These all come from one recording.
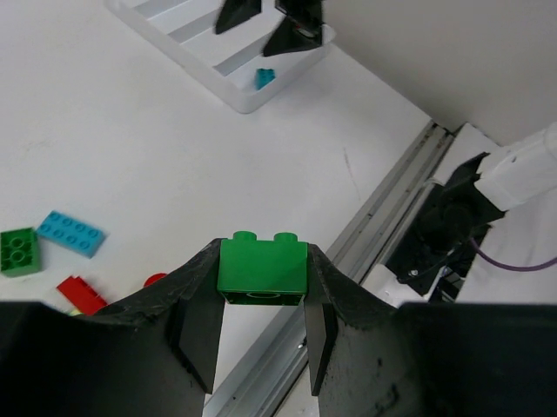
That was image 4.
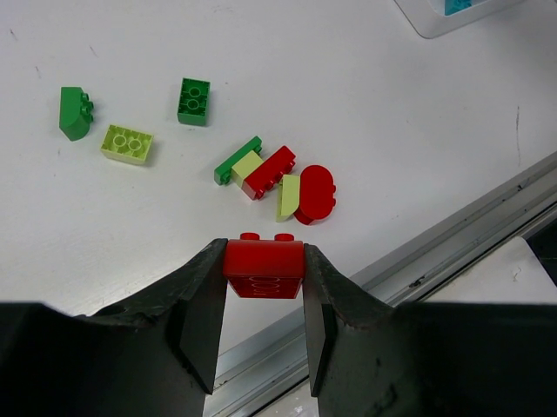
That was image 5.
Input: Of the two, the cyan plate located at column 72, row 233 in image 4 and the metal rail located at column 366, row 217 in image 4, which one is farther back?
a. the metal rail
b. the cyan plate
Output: a. the metal rail
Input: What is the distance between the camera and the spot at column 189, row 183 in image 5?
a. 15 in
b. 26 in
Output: a. 15 in
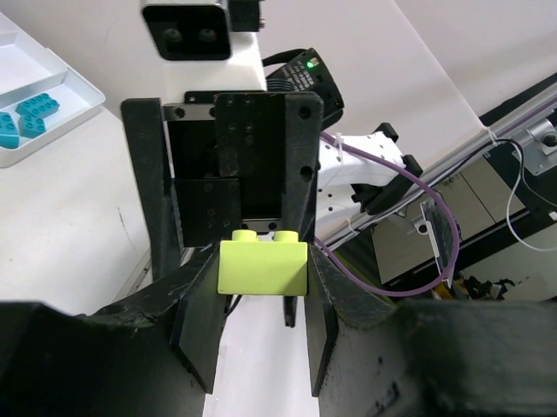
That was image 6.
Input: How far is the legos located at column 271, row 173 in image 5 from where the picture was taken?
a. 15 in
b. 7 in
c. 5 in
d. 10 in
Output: a. 15 in
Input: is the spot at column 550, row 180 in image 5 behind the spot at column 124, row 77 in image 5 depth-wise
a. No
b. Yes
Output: b. Yes
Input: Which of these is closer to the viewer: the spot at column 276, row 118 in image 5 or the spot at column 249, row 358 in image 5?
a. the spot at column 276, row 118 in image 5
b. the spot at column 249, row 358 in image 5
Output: b. the spot at column 249, row 358 in image 5
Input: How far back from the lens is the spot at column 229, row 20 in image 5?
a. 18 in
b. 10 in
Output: a. 18 in
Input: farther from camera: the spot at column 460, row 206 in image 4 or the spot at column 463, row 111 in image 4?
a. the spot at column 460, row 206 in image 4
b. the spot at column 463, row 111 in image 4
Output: b. the spot at column 463, row 111 in image 4
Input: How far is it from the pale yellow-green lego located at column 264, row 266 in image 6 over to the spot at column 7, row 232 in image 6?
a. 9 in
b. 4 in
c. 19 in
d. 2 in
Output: c. 19 in
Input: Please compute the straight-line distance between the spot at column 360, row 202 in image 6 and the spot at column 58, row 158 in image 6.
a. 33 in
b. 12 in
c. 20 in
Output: c. 20 in
